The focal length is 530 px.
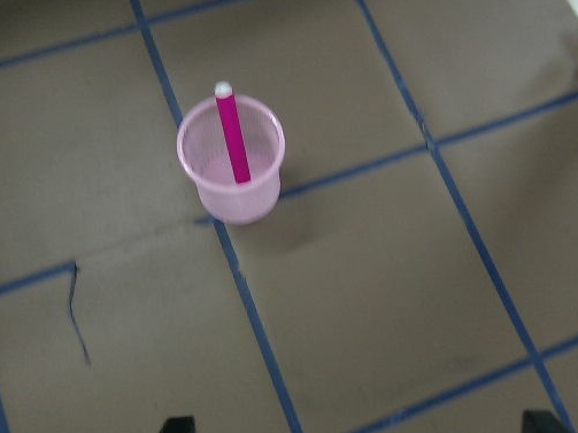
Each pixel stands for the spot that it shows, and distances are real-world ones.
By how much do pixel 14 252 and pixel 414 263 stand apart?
387mm

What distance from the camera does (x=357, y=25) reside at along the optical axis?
0.606m

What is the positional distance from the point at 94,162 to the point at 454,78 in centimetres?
39.3

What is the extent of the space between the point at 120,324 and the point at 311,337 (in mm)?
180

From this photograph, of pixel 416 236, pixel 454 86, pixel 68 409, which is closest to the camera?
pixel 68 409

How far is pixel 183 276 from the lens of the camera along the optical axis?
518mm

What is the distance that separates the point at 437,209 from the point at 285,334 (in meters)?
0.200

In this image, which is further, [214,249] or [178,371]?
[214,249]

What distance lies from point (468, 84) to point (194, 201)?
1.062 ft

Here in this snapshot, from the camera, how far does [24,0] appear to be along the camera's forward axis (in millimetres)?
606

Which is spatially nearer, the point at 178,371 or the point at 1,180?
the point at 178,371

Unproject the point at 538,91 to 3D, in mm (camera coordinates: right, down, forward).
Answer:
(278, -140, 586)

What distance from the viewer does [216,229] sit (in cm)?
53.3

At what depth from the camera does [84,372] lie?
491mm

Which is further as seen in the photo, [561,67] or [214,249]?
[561,67]

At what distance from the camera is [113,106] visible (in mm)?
570

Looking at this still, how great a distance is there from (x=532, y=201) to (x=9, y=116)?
54.7 centimetres

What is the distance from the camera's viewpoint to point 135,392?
1.597 ft

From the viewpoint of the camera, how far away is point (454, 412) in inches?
19.11

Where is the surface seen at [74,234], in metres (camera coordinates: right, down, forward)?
(-0.208, 0.018, 0.529)

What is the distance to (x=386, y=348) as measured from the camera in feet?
1.645

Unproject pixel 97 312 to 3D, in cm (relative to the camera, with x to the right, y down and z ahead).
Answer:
(-17.9, 9.0, 50.7)

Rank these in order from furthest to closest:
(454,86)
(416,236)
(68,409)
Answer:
(454,86) → (416,236) → (68,409)
